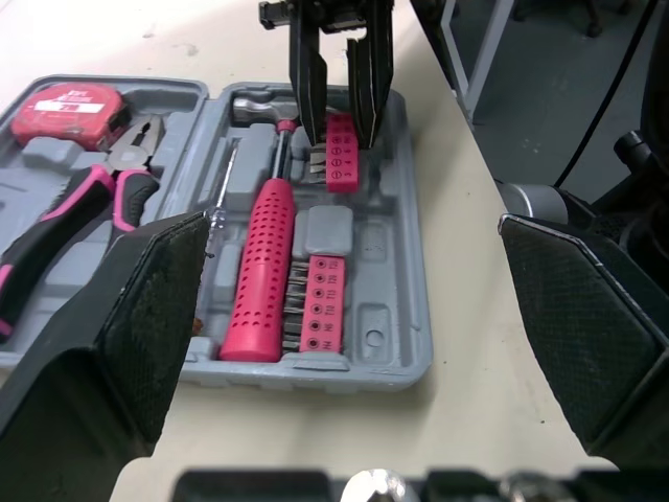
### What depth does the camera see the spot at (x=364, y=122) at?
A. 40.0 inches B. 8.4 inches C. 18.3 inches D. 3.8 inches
B

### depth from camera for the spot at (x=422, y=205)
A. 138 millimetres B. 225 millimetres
B

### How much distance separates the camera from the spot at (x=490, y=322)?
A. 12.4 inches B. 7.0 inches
B

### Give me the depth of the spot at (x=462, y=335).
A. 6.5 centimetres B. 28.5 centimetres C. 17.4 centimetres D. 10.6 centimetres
C

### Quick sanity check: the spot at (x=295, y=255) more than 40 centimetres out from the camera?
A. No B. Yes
A

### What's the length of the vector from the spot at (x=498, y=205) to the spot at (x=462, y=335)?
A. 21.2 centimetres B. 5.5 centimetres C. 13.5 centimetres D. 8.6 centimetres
D

